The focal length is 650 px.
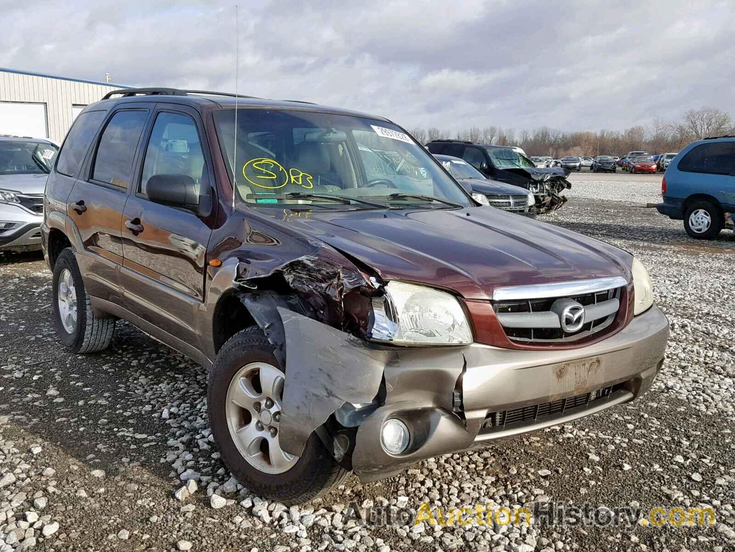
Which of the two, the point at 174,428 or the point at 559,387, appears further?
the point at 174,428

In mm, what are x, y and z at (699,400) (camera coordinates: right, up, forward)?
(2181, -819, 4273)

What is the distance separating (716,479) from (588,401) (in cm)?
93

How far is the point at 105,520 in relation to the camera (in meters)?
2.76

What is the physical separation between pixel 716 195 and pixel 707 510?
11154 mm

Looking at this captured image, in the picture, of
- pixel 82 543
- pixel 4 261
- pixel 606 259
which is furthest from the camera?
pixel 4 261

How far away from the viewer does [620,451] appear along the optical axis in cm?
353

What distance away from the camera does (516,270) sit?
2.75 meters

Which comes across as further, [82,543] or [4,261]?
[4,261]

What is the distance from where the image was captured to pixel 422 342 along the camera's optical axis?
8.16 ft

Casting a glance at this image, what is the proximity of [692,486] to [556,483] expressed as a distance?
0.66m

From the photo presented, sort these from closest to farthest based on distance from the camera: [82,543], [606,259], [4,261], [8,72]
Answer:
[82,543] < [606,259] < [4,261] < [8,72]

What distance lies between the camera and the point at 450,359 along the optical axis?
2.50 metres

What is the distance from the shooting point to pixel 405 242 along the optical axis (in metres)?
2.92

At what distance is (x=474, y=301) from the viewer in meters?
2.58

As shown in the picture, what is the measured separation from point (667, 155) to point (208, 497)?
5215cm

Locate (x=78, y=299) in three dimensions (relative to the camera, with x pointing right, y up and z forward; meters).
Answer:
(-2.09, -0.17, 4.70)

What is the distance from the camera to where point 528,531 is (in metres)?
2.79

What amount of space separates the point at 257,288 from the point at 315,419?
2.40 feet

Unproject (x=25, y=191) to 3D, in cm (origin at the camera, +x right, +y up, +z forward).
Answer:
(-457, 112, 869)

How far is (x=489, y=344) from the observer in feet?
8.43

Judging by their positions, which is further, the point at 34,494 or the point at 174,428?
the point at 174,428

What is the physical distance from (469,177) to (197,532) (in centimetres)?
1212
